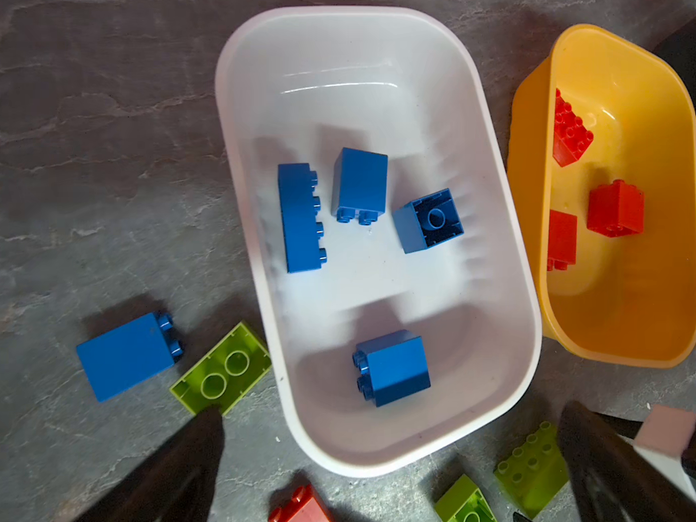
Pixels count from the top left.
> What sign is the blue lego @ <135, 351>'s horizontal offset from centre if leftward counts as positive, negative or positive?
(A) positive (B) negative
A
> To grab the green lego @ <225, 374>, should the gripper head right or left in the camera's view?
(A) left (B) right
A
